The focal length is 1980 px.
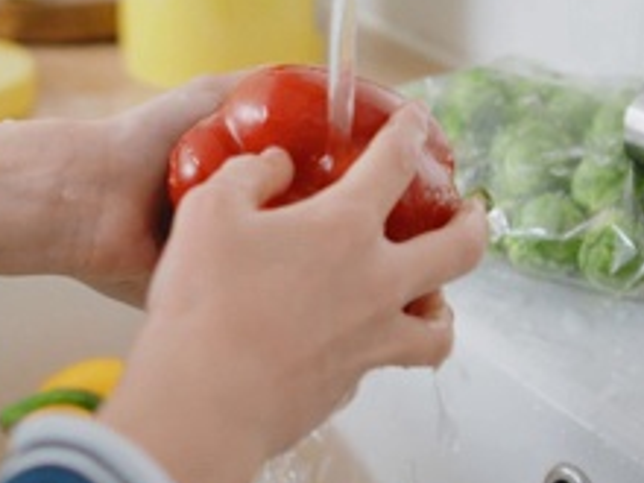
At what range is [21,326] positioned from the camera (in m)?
1.04

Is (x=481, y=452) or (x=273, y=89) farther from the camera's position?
(x=481, y=452)

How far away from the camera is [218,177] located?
0.59 metres

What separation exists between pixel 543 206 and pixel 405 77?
0.30 metres

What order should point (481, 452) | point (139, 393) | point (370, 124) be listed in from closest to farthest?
1. point (139, 393)
2. point (370, 124)
3. point (481, 452)

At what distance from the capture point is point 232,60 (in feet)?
3.82

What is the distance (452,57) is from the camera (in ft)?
3.86

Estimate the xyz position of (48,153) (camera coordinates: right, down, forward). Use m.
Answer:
(-0.11, -0.03, 0.77)

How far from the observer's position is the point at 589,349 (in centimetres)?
84

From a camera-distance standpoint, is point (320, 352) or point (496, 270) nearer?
point (320, 352)

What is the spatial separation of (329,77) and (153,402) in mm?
228

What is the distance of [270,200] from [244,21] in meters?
0.54

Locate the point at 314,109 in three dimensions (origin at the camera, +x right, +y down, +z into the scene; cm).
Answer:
(0, -5, 69)

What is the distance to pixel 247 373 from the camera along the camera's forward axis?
518 millimetres

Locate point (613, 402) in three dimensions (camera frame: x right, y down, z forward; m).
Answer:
(0.11, 0.06, 0.80)

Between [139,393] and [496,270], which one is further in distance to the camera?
[496,270]

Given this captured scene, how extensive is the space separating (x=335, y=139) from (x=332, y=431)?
0.29 meters

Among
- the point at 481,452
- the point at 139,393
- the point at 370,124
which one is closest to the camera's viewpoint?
the point at 139,393

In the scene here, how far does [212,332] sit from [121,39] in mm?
754

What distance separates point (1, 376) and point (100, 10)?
1.00ft

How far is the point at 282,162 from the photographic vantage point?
0.63 meters

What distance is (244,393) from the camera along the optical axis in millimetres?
514

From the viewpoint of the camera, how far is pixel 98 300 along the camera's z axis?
1.04 m
